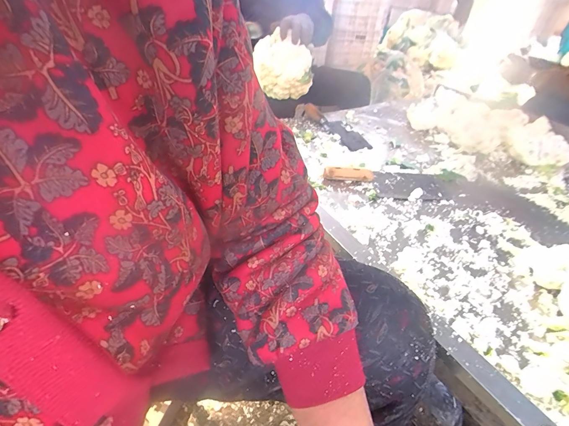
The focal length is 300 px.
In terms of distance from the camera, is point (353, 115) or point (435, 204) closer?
point (435, 204)

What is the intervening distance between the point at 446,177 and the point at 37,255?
84.9 cm

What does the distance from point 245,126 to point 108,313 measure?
0.137 meters

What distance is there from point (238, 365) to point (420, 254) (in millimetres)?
387

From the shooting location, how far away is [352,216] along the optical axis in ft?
2.033

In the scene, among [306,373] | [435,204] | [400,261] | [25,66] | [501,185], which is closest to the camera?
[25,66]

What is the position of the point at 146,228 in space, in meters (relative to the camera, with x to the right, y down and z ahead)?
(-0.075, 0.008, 0.164)

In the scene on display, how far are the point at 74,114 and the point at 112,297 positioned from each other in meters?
0.089

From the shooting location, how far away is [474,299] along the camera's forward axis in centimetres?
48.3

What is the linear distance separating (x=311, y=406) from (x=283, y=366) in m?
0.037

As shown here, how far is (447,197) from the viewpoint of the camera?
719mm

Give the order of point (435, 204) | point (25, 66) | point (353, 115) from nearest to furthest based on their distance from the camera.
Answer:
1. point (25, 66)
2. point (435, 204)
3. point (353, 115)

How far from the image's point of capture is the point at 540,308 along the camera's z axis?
48.5 centimetres

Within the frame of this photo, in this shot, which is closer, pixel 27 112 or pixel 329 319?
pixel 27 112

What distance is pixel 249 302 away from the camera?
0.272 metres

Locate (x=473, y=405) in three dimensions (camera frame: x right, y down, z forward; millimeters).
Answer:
(234, 239, 375)

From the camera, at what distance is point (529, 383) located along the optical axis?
379 millimetres

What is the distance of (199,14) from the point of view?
0.145m

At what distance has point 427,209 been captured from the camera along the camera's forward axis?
2.256ft

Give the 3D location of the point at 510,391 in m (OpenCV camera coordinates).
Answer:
(0.233, 0.184, 0.312)

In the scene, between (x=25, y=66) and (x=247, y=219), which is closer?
(x=25, y=66)

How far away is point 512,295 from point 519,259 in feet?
0.377

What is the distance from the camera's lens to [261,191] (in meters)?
0.250
